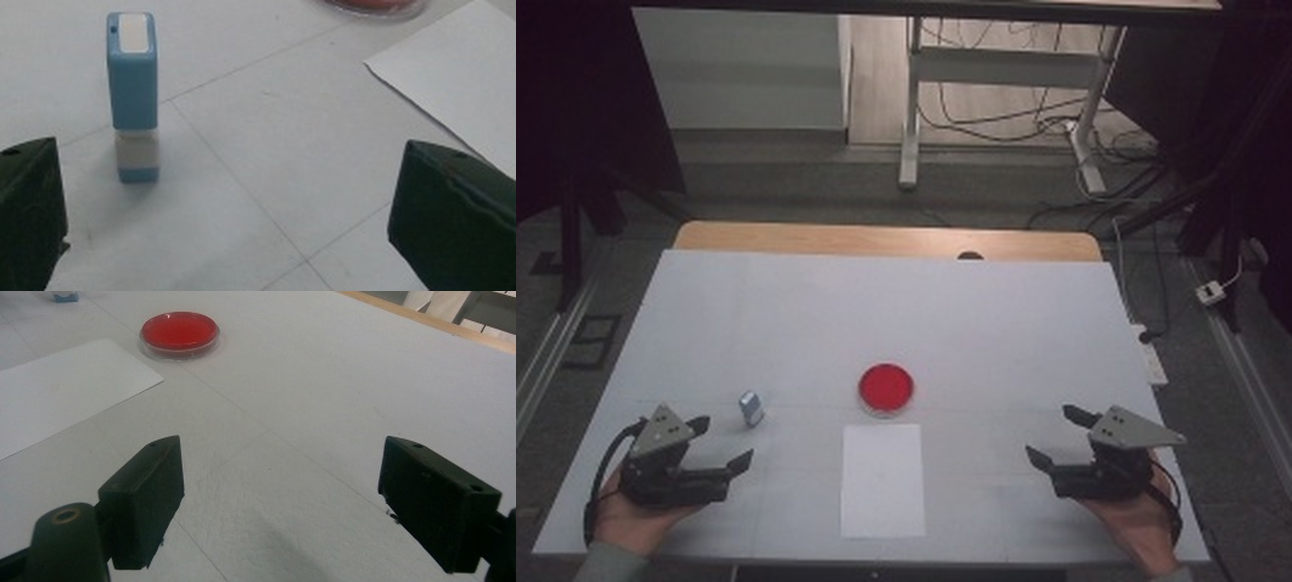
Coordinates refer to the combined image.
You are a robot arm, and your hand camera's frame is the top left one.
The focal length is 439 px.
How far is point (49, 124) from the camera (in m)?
0.177
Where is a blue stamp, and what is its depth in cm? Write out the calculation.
Location: (132, 96)
Endpoints: (112, 98), (156, 97)
Size in the image = sqrt((156 - 112)^2 + (98 - 97)^2) = 44 px
Actual size: about 1.3 cm
Depth = focal length * actual size / size in the image = 439 * 1.3 / 44 = 13.0 cm
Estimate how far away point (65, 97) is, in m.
0.185
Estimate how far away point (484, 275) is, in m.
0.075
